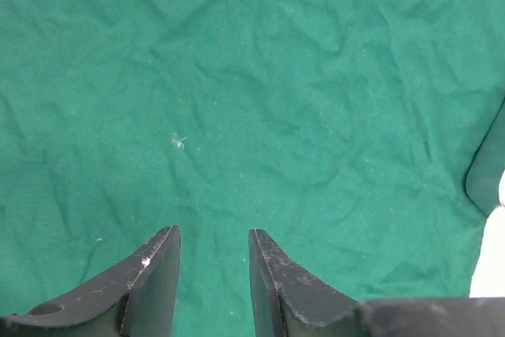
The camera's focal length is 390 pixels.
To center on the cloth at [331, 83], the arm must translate right.
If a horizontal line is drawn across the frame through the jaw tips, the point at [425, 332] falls below it.
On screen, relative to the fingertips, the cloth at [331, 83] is higher.
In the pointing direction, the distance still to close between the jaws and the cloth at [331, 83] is 9.3 inches.
